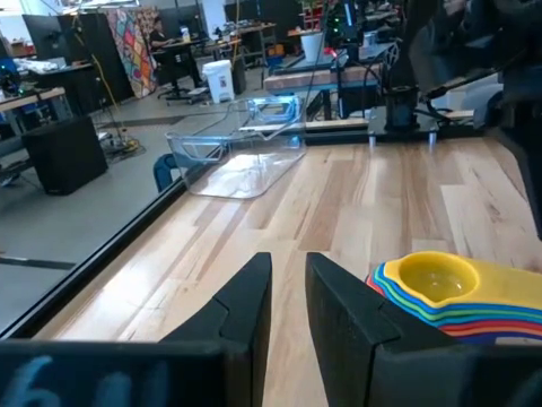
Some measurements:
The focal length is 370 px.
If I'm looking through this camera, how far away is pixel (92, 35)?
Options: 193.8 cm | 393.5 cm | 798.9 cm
393.5 cm
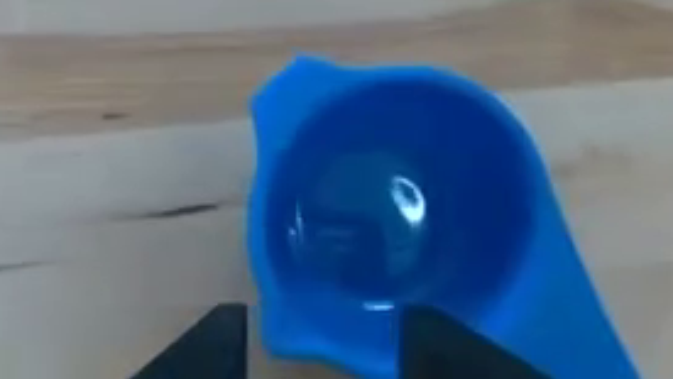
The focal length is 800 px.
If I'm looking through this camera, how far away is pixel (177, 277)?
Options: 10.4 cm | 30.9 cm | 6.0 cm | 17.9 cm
17.9 cm
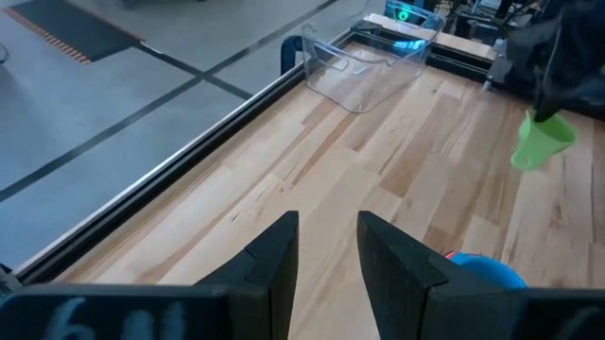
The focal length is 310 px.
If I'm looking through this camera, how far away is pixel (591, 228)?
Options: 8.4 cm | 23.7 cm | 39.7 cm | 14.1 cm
39.7 cm
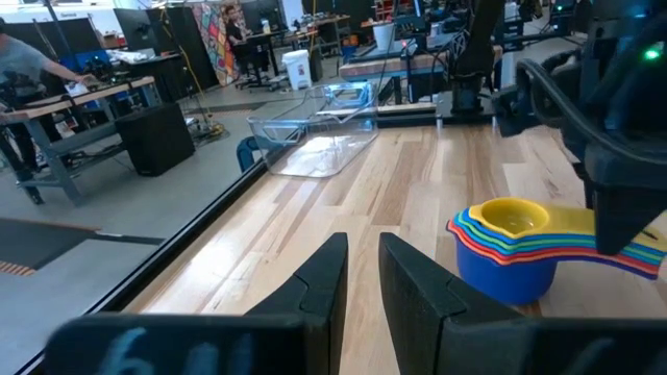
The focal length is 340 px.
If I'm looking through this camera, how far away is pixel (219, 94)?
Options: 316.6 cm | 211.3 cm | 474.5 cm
474.5 cm
